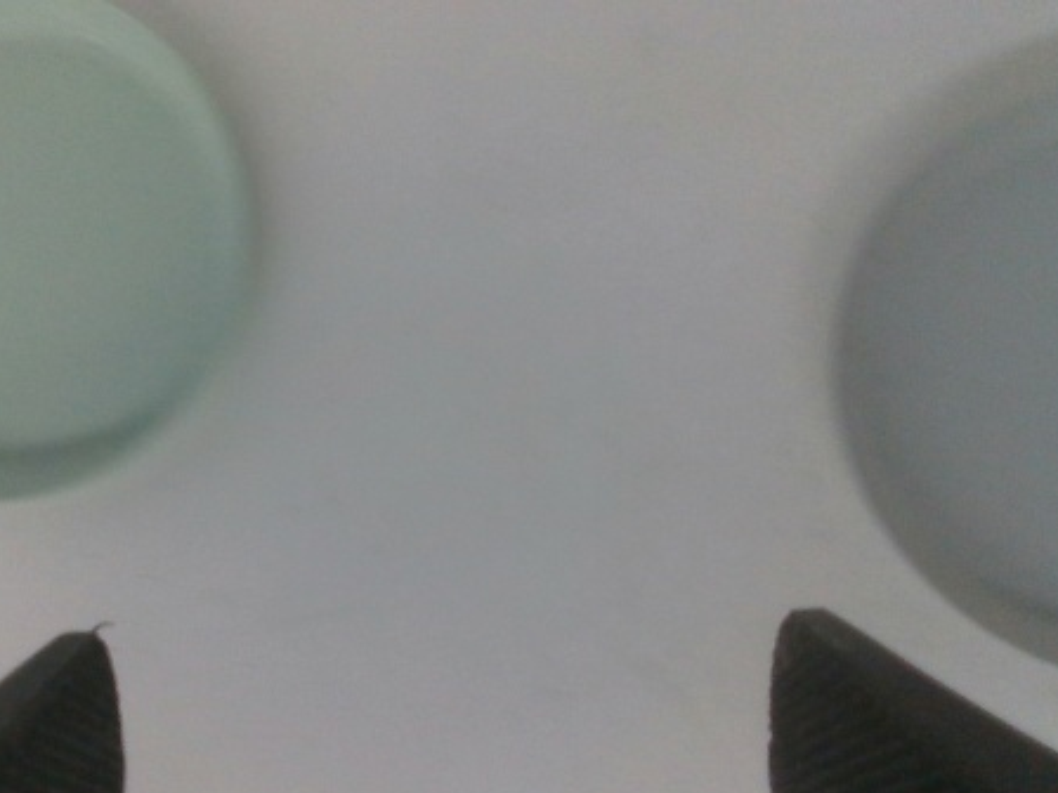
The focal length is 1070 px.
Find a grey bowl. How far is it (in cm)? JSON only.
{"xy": [1026, 355], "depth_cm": 35.0}
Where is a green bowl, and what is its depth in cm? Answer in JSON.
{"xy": [8, 248], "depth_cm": 39.6}
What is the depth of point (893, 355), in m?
0.354
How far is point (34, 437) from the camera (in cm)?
38.7
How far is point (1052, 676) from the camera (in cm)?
33.6
